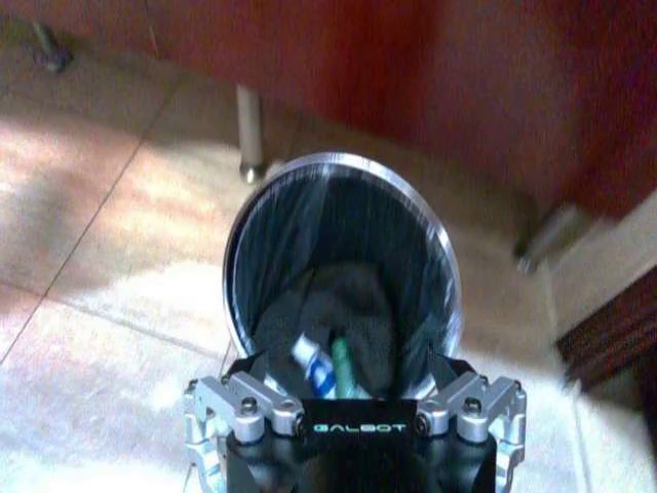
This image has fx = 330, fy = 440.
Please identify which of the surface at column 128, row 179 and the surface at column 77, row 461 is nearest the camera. The surface at column 77, row 461.
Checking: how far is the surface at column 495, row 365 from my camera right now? 60.3 cm.
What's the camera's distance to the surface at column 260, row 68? 51.0 cm.
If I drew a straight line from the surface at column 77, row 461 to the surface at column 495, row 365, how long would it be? 66.4 cm.
